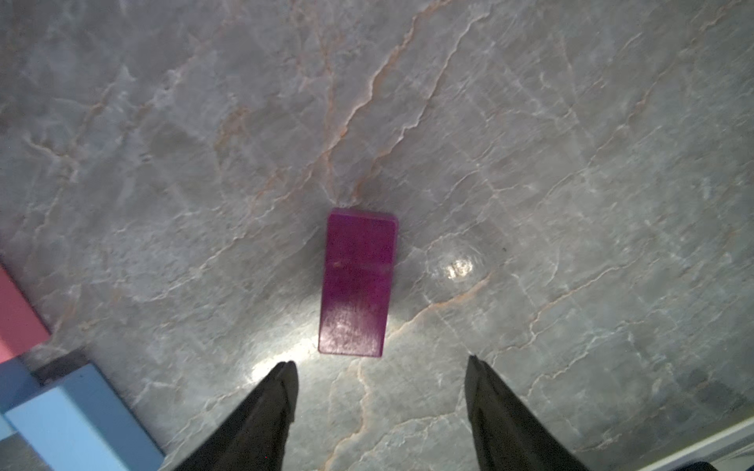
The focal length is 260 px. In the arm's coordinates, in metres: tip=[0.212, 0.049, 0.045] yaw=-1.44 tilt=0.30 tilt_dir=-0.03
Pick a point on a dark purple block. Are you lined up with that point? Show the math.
Dark purple block: pixel (356, 281)
Going straight down, the gripper lands at: (376, 344)
Error right in the image: about -0.009 m
Error up in the image: about 0.027 m
Image right, in the arm's axes = (cos(yaw), sin(yaw)) = (cos(-1.44), sin(-1.44)) = (0.130, -0.991)
Image up, in the arm's axes = (-sin(yaw), cos(yaw)) = (0.991, 0.130)
Move = error right * image right + error up * image up = -0.009 * (0.130, -0.991) + 0.027 * (0.991, 0.130) = (0.026, 0.012) m
Target = tip + move = (0.212, 0.049) + (0.026, 0.012) = (0.238, 0.061) m
Length of the move = sqrt(0.026^2 + 0.012^2) = 0.029 m
Lined up (within 0.02 m)? 0.029 >= 0.02, so no
